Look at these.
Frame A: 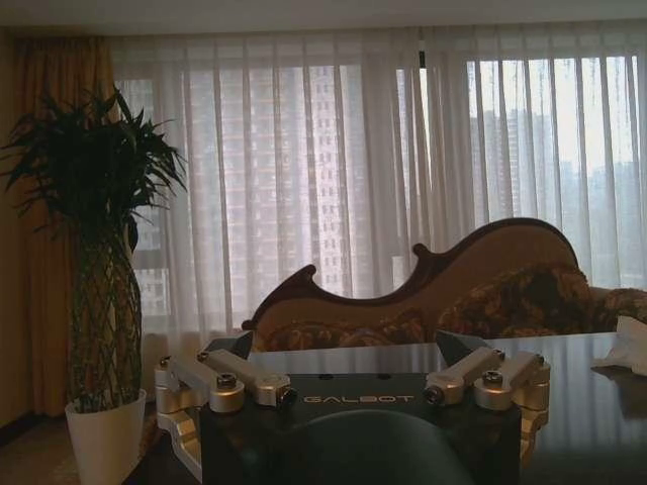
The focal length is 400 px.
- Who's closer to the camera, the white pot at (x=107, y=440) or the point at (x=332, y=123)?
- The white pot at (x=107, y=440) sits closer.
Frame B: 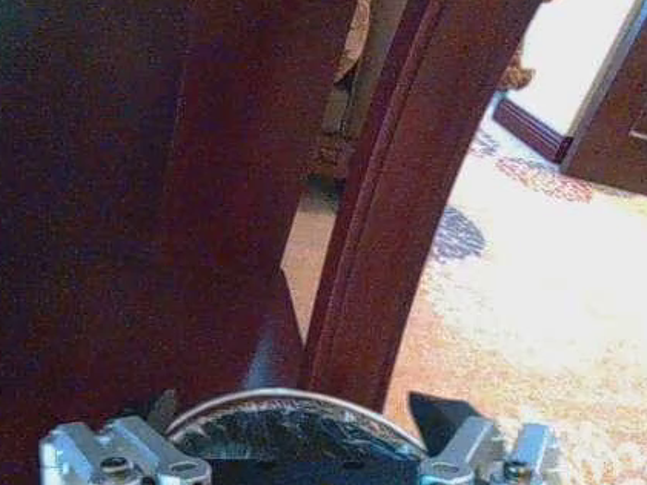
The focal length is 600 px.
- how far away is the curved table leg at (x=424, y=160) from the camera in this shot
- It's about 0.41 m away.
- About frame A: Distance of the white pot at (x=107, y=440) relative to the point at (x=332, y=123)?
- It's about 2.07 m.
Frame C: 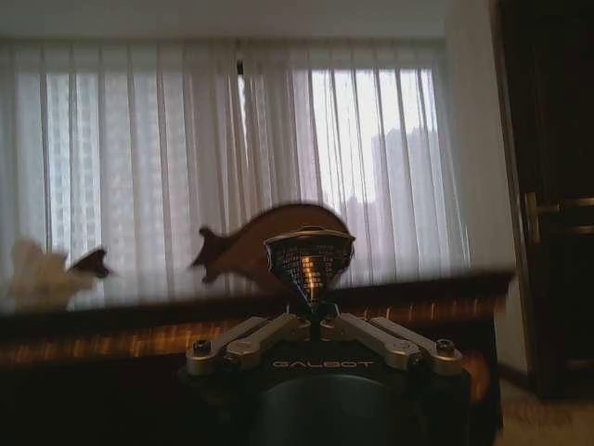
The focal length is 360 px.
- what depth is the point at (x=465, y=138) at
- It's 2.19 m away.
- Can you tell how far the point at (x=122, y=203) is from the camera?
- Estimated at 2.46 m.
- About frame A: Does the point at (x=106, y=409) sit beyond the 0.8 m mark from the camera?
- yes
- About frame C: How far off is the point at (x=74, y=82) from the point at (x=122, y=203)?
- 0.90 m
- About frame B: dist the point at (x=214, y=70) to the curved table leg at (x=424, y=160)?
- It's about 0.36 m.
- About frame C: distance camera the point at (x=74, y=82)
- Its depth is about 2.47 m.
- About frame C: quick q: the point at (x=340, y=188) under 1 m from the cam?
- no
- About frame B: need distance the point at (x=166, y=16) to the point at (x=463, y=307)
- Just about 0.70 m.
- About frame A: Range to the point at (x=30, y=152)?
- 1.64 m from the camera.
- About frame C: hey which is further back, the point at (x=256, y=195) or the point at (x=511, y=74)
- Looks like the point at (x=256, y=195).
